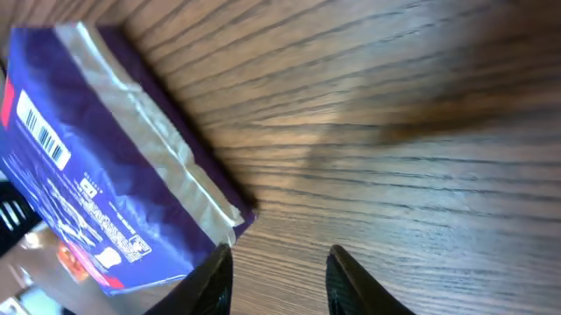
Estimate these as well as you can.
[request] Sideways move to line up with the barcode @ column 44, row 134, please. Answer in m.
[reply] 0.117 m left
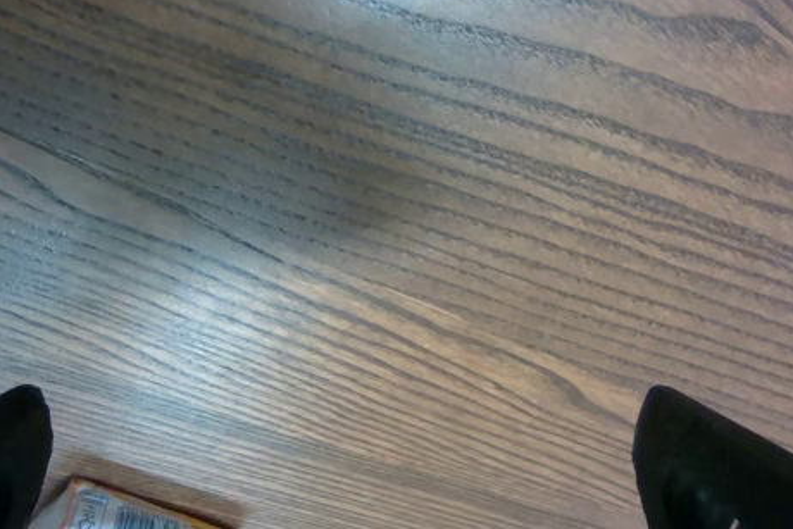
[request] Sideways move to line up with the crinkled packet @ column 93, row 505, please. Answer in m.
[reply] 0.088 m left
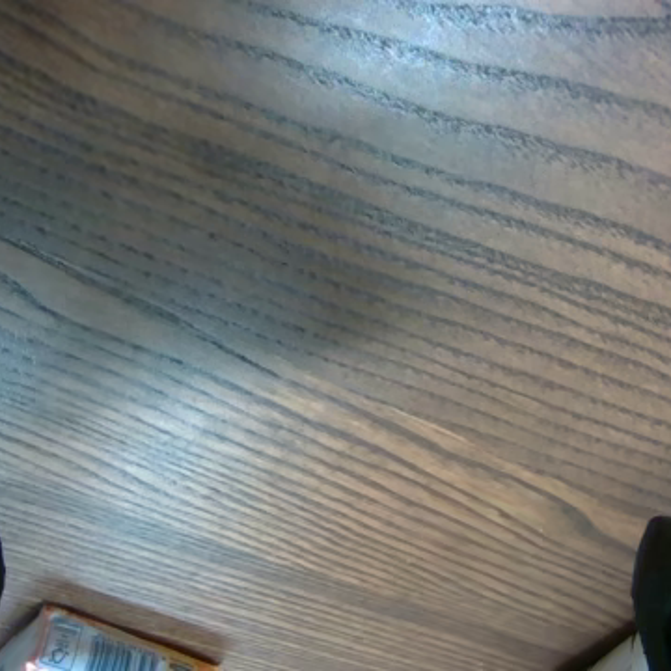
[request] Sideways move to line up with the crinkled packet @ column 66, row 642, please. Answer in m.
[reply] 0.082 m left
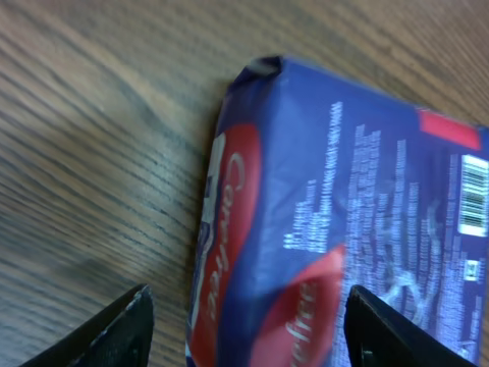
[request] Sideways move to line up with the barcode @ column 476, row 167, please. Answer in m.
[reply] 0.093 m right
